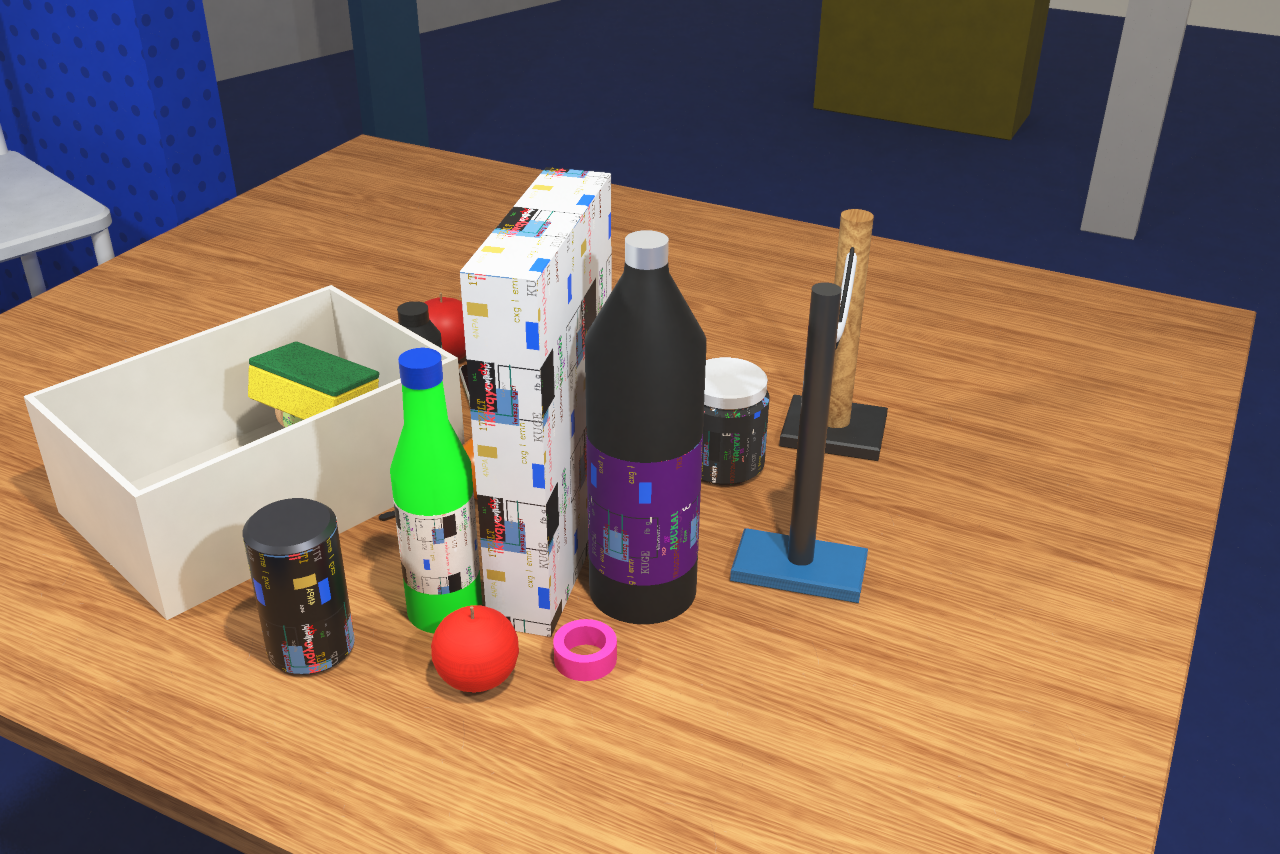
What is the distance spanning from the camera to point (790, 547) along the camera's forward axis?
40.65 inches

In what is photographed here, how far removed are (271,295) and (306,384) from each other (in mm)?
421

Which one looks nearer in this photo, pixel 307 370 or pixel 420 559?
pixel 420 559

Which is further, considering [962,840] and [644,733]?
[644,733]

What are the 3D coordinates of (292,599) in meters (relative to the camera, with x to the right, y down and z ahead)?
(-0.249, 0.124, 0.900)

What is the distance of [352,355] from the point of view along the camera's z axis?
1.239 meters

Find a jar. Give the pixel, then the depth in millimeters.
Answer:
(734, 421), 1112 millimeters

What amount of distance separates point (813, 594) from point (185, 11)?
173.1 centimetres

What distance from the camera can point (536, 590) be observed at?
95.9cm

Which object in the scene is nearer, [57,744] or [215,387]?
[57,744]

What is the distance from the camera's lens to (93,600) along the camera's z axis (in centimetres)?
101.5

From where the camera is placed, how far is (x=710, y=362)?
1152 millimetres

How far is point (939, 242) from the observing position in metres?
3.081

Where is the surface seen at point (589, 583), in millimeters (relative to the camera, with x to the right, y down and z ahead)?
(-41, 127, 1022)

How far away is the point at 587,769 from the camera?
2.853 ft

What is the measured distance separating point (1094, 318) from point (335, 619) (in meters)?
0.941

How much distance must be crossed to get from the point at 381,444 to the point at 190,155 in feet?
4.723

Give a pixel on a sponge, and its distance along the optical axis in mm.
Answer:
[306, 380], 1093 mm

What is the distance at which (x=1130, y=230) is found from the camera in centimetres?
308.7
